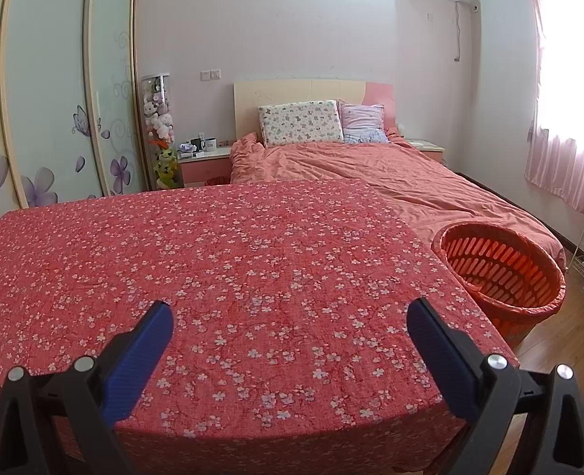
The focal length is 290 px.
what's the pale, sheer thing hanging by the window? a curtain
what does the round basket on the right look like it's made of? It looks like it's made of plastic.
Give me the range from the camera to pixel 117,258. roughly 0.39 meters
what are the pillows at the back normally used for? resting your head while sleeping
